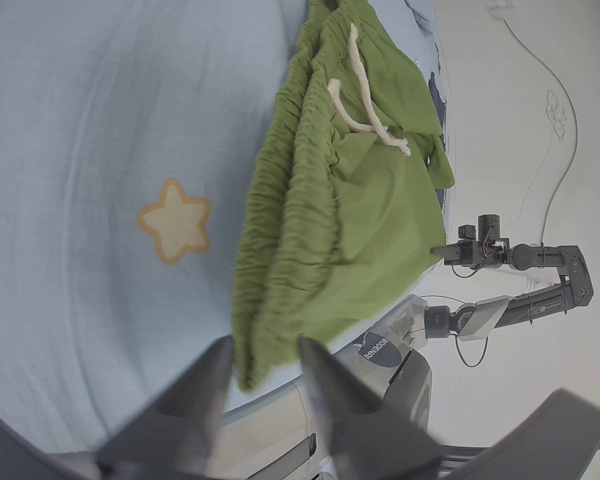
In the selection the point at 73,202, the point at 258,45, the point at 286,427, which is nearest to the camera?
the point at 73,202

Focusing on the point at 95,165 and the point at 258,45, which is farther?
the point at 258,45

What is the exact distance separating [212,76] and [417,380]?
1.235ft

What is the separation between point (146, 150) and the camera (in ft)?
0.233

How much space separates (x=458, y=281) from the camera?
819 millimetres

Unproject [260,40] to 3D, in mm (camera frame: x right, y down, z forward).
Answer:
(-21, -127, 102)

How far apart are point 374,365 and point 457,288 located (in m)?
0.812

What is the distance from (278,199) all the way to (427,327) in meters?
0.570

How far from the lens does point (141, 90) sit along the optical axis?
0.206 ft

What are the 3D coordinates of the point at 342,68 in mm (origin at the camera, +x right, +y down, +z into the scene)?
(34, -120, 125)

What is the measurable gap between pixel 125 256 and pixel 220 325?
66 mm

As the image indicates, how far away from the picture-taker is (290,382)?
0.183 metres

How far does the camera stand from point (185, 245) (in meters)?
0.092

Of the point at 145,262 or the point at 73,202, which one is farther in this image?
the point at 145,262

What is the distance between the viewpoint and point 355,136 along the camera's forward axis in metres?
0.135

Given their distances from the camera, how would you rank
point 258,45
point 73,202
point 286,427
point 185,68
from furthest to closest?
point 286,427 > point 258,45 > point 185,68 > point 73,202

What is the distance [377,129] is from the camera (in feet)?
0.515

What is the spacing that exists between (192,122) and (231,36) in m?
0.062

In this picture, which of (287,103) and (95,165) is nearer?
(95,165)

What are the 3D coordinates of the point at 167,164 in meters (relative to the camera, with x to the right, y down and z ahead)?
(-0.058, -0.034, 0.079)

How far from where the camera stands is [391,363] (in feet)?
0.859

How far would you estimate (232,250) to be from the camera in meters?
0.114

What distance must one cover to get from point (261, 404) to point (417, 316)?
1.558 ft
